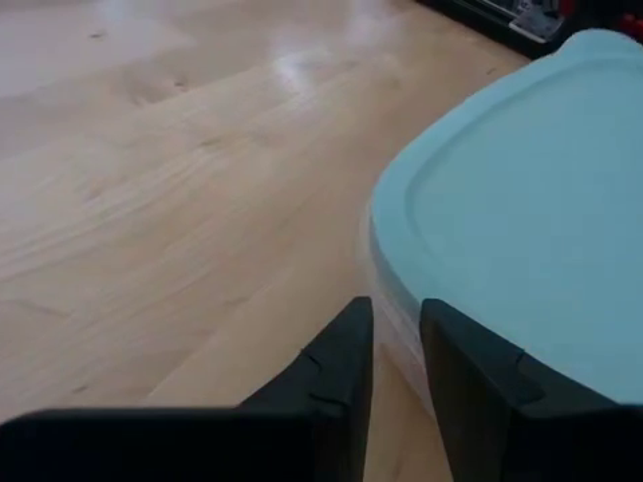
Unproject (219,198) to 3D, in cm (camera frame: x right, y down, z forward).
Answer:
(-5.1, -2.1, 22.5)

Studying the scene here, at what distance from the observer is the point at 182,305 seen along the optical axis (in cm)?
17.8

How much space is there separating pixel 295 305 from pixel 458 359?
0.12m

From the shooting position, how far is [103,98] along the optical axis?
0.26m

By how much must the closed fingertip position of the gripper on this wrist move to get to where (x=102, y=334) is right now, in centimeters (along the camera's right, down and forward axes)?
(-9.9, 1.4, 5.5)

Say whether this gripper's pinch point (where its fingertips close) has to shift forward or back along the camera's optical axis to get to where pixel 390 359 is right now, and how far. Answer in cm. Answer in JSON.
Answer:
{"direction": "forward", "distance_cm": 7.4}

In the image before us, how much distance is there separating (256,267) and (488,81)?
0.36m

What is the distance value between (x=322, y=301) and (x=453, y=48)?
401 millimetres

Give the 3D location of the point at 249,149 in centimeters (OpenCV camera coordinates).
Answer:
(-4.1, -5.4, 25.9)

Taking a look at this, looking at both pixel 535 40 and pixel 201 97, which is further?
pixel 535 40

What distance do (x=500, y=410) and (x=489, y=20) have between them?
23.25 inches

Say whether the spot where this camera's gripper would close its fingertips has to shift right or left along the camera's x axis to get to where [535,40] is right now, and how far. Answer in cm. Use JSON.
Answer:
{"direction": "right", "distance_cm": 23.9}

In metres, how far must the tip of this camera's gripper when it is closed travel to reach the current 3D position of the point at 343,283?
0.10

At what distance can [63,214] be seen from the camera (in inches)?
7.72

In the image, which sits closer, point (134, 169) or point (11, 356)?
point (11, 356)

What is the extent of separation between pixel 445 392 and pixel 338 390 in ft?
0.11

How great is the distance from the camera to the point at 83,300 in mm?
171

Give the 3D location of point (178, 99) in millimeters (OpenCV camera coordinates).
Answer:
(-87, -87, 276)

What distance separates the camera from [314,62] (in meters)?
0.36

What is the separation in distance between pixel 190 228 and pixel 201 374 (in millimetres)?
73

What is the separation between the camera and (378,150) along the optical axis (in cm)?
29.2

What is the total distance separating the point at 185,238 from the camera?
0.20m

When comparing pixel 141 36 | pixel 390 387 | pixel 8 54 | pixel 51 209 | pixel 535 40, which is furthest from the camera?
pixel 535 40

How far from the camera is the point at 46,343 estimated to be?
0.16 metres

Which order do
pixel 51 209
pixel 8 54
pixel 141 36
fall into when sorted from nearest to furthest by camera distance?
pixel 51 209, pixel 8 54, pixel 141 36

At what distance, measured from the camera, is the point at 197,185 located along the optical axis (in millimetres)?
228

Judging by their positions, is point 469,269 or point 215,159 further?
point 215,159
